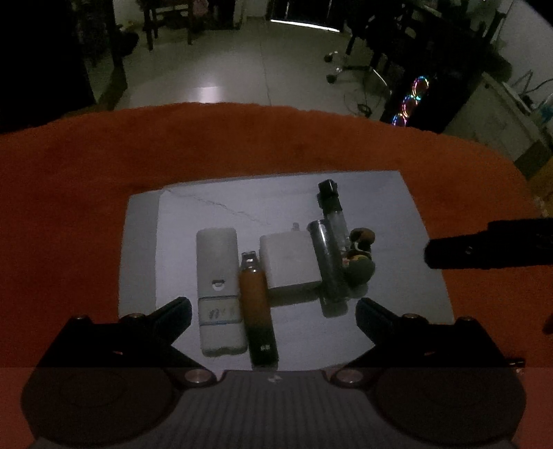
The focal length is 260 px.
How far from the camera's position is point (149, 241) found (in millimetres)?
274

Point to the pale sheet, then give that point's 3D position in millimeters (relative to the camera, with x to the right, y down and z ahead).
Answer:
(397,207), at (171, -43, 329)

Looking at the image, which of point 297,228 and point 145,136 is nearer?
point 297,228

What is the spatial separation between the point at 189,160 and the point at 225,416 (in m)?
0.343

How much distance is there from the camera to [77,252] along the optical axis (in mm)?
253

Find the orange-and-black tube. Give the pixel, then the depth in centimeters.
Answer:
(257, 311), 23.9 centimeters

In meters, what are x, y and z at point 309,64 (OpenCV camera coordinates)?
(0.235, -1.184, 1.452)

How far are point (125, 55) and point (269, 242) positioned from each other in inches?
83.35

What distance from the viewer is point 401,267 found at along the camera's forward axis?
0.292 m

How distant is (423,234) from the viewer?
0.313m

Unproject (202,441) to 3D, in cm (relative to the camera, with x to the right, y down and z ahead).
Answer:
(-1.4, 3.9, 3.6)

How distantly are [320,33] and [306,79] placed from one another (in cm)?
120.2

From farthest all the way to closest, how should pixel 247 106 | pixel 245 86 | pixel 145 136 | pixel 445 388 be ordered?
1. pixel 245 86
2. pixel 247 106
3. pixel 145 136
4. pixel 445 388

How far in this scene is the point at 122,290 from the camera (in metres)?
0.246

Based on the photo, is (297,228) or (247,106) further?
(247,106)

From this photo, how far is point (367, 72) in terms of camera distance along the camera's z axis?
1.452 meters

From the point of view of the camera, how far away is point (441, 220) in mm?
370

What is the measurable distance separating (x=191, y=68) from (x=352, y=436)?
5.690 feet

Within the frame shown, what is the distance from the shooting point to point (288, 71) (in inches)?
53.73
